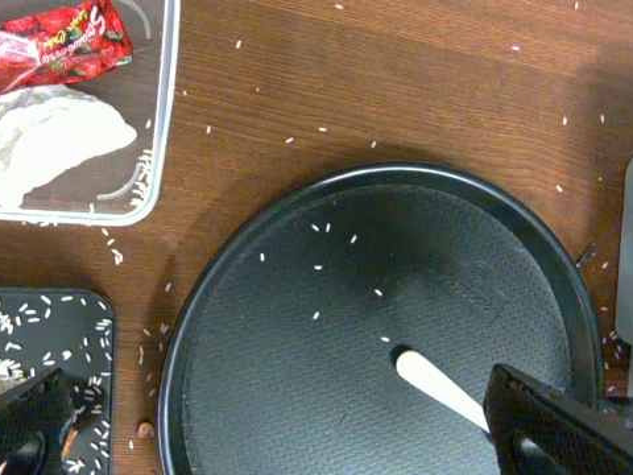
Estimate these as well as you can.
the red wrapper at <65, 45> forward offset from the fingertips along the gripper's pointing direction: 24.0 centimeters
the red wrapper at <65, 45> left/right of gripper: Left
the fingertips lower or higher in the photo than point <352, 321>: Lower
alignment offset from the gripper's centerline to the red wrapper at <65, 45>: Left 14.5 centimeters / up 6.3 centimeters
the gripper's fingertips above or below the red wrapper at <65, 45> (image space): Below
